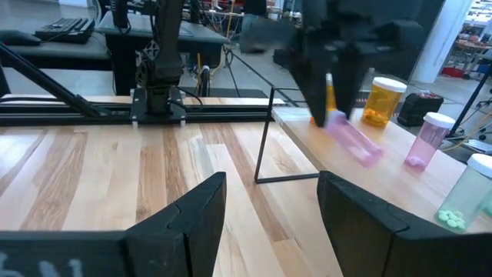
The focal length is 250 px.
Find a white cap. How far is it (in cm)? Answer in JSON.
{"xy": [388, 84], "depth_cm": 34.9}
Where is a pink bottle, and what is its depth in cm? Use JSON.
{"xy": [438, 123], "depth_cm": 25.8}
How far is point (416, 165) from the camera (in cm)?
28.5
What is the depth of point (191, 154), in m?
0.506
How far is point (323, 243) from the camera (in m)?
0.358
